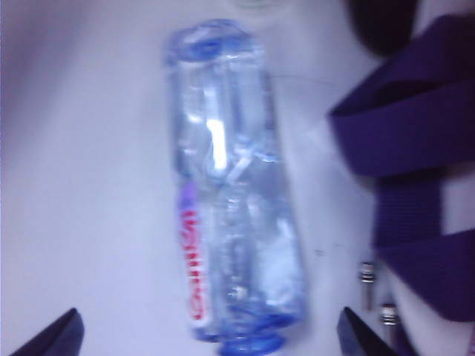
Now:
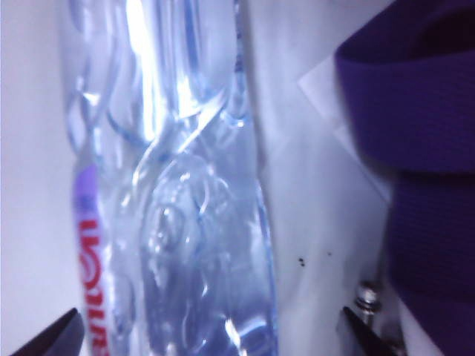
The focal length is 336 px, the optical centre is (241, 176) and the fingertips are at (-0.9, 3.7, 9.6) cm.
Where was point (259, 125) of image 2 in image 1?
[285, 163]
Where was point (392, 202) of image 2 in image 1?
[375, 204]
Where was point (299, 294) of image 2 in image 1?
[319, 274]
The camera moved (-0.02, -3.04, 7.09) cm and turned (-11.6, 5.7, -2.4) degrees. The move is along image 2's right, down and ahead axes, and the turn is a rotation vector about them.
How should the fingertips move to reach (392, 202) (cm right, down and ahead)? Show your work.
In image 1: (375, 204)
Lens distortion: small
Corrected for the turn = (375, 204) rotated by (11.6, -5.7, 2.4) degrees = (338, 141)
Parallax in y = 141 - 202 = -61 px
Pixels from centre = 141 - 176 = -35 px
Depth = (focal length × move down - pixels from centre × move ahead) / parallax = (336 × (-3.04) - (-35) × 7.09) / (-61) = (-1021.44 - (-248.15)) / (-61) = -773.29 / (-61) = 12.7 cm
Right of the camera = (x - centre x) × depth / focal length = (392 - 241) × 12.7 / 336 = 5.7 cm
Down from the camera = (y - centre y) × depth / focal length = (202 - 176) × 12.7 / 336 = 1.0 cm
From the fingertips = (right, down, depth) - fingertips = (5.7, 1.0, 12.7) - (-0.9, 3.7, 9.6) = (6.6, -2.7, 3.1) cm
Between the fingers? no
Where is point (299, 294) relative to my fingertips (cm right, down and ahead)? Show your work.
In image 1: (319, 274)
Lens distortion: small
Corrected for the turn = (319, 274) rotated by (11.6, -5.7, 2.4) degrees = (280, 205)
Parallax in y = 205 - 294 = -89 px
Pixels from centre = 205 - 176 = 29 px
Depth = (focal length × move down - pixels from centre × move ahead) / parallax = (336 × (-3.04) - 29 × 7.09) / (-89) = (-1021.44 - 205.61) / (-89) = -1227.05 / (-89) = 13.8 cm
Right of the camera = (x - centre x) × depth / focal length = (299 - 241) × 13.8 / 336 = 2.4 cm
Down from the camera = (y - centre y) × depth / focal length = (294 - 176) × 13.8 / 336 = 4.8 cm
From the fingertips = (right, down, depth) - fingertips = (2.4, 4.8, 13.8) - (-0.9, 3.7, 9.6) = (3.3, 1.1, 4.2) cm
Between the fingers? no
